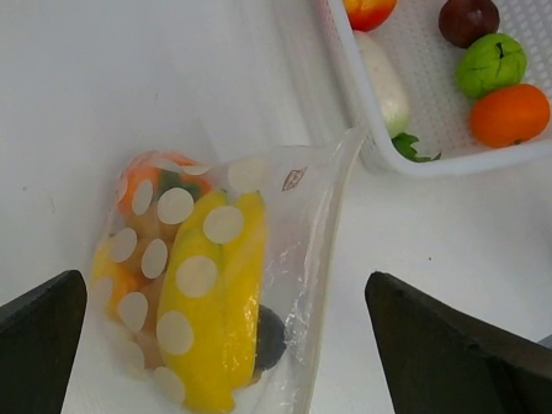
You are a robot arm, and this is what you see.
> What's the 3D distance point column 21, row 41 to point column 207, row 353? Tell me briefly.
About 38.6 centimetres apart.
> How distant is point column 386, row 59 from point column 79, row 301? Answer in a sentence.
My estimate is 45.3 centimetres.
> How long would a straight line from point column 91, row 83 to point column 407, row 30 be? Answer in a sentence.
It comes to 37.2 centimetres.
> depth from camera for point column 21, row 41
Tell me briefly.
Depth: 47.9 centimetres.
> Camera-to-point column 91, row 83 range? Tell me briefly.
Estimated at 48.5 centimetres.
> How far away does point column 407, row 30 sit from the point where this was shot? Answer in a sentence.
Point column 407, row 30 sits about 59.4 centimetres away.
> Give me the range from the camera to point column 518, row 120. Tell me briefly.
Looks like 51.6 centimetres.
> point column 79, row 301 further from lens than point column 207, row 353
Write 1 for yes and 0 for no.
0
